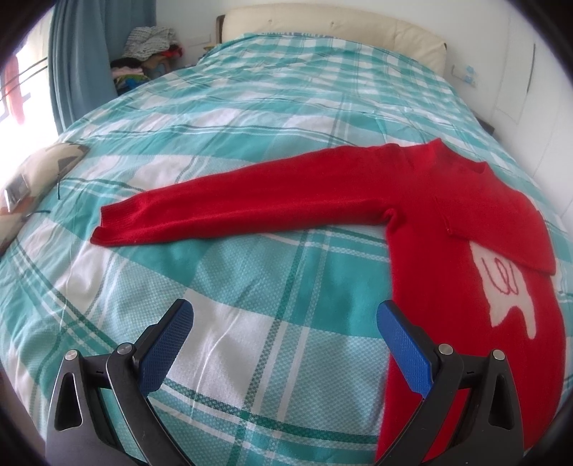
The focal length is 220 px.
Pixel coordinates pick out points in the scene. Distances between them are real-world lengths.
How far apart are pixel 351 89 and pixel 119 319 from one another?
0.891m

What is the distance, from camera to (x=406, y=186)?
0.244 metres

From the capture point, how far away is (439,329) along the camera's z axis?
0.134m

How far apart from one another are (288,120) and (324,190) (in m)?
0.184

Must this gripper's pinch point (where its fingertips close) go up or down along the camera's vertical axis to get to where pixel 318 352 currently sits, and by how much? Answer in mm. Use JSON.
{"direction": "down", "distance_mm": 45}

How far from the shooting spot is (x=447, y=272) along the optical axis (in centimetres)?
16.7

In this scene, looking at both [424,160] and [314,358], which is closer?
[314,358]

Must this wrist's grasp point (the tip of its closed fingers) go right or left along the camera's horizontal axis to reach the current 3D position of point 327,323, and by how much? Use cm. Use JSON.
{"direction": "right", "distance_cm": 3.3}

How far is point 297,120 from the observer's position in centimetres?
33.7

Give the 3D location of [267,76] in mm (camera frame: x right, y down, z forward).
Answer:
(-62, -596, 661)

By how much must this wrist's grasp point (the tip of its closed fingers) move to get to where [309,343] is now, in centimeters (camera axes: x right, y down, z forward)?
(1.8, 4.0, 1.3)

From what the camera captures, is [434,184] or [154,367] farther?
[434,184]

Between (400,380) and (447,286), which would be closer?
(400,380)

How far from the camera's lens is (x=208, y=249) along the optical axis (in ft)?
0.625

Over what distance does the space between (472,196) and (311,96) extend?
1.445 ft

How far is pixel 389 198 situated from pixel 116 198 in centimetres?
34.2

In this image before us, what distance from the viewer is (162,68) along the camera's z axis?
133.4cm

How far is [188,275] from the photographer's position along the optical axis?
0.560 feet

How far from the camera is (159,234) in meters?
0.190

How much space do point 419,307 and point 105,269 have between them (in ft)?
0.953

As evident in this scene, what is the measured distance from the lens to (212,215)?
0.204 meters

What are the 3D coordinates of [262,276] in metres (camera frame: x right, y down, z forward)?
(-0.017, 0.031, 0.177)

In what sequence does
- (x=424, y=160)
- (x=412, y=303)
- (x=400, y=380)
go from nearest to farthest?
1. (x=400, y=380)
2. (x=412, y=303)
3. (x=424, y=160)

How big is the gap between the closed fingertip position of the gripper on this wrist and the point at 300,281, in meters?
0.047

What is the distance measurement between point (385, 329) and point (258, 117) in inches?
14.95

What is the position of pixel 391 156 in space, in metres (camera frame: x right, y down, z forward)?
(0.159, -0.120, 0.285)

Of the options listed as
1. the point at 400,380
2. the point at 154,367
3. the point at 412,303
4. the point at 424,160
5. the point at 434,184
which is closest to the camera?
the point at 154,367
